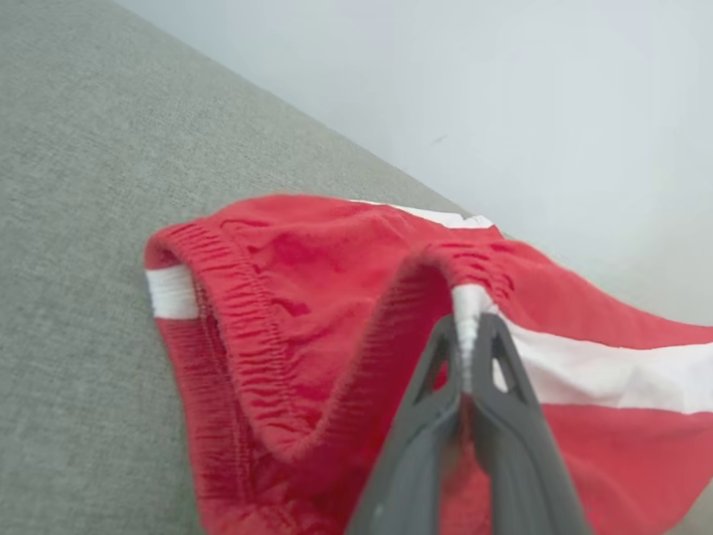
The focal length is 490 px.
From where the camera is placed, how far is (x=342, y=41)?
1.798 ft

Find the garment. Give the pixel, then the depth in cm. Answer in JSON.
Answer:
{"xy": [298, 336], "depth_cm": 19.2}

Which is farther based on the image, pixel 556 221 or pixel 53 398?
pixel 556 221

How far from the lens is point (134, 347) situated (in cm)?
18.0

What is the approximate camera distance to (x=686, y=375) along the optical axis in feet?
0.634

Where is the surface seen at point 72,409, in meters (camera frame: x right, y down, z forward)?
(-0.083, 0.043, 0.157)

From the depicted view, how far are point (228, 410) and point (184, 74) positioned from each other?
24.4cm

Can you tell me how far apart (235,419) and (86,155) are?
134 millimetres

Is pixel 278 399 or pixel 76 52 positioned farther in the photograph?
pixel 76 52

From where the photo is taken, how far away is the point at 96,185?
22.2cm

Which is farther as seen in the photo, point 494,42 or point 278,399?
point 494,42

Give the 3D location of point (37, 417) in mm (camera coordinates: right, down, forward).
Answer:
(-90, 43, 151)

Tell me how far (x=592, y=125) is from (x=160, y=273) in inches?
22.99

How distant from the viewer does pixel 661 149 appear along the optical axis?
620mm

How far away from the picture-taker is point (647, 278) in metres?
0.757

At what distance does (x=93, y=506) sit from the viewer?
14.3 centimetres

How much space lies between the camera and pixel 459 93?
0.582m

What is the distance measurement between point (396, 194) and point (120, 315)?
0.800 ft
